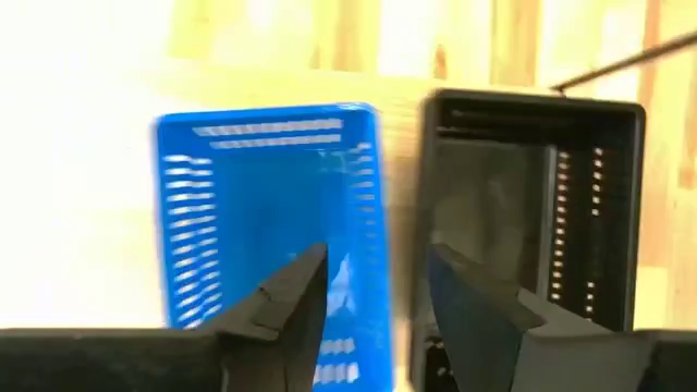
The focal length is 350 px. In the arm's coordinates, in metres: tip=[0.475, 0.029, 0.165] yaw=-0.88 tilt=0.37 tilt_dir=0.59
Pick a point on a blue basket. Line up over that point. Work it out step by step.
Blue basket: at (272, 213)
Where the gripper would land: (359, 231)
Gap right in the image: about -0.057 m
Gap up in the image: about 0.012 m
Image right, in the arm's axes = (cos(yaw), sin(yaw)) = (cos(-0.88), sin(-0.88)) = (0.637, -0.771)
Image up, in the arm's axes = (-sin(yaw), cos(yaw)) = (0.771, 0.637)
Move = gap right * image right + gap up * image up = -0.057 * (0.637, -0.771) + 0.012 * (0.771, 0.637) = (-0.027, 0.052) m
Target = tip + move = (0.475, 0.029) + (-0.027, 0.052) = (0.448, 0.081) m
Length of the move = sqrt((-0.027)^2 + 0.052^2) = 0.059 m
Lined up to begin with (within 0.02 m)? 0.059 >= 0.02, so no
